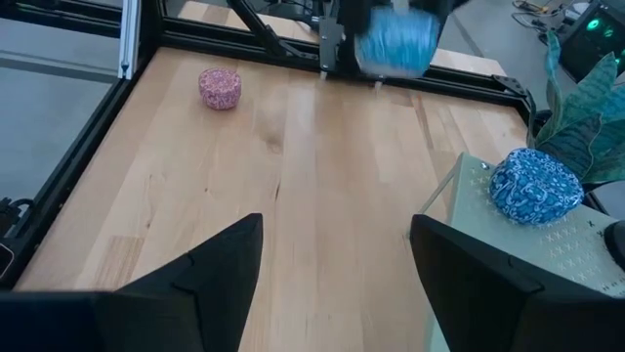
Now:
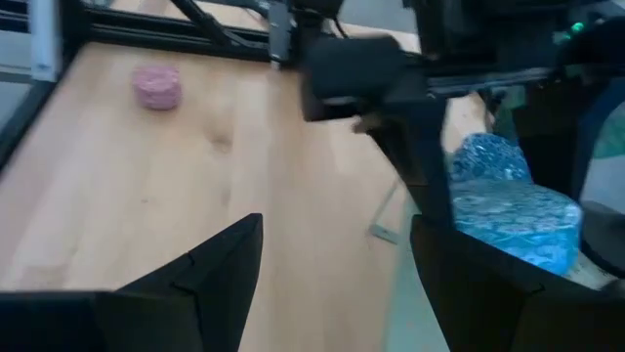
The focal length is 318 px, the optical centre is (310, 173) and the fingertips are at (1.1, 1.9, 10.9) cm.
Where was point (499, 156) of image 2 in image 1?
[543, 171]
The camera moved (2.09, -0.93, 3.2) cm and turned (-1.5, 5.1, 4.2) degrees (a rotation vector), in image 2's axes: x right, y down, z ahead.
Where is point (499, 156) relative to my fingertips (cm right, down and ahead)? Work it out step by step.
In image 1: (543, 171)
Lens distortion: small
Without the rotation = (543, 171) rotated by (1.5, -5.1, -4.2) degrees = (501, 148)
Shift in y = 148 − 156 = -8 px, too small to triangulate
Estimated depth ≈ 23.8 cm
Right of the camera = (x − centre x) × depth ÷ focal length = (499 − 310) × 23.8 ÷ 318 = 14.1 cm
Down from the camera = (y − centre y) × depth ÷ focal length = (156 − 173) × 23.8 ÷ 318 = -1.3 cm
Offset = (right, down, depth) − fingertips = (14.1, -1.3, 23.8) − (1.1, 1.9, 10.9) = (13.0, -3.2, 12.9) cm
Between the fingers? no
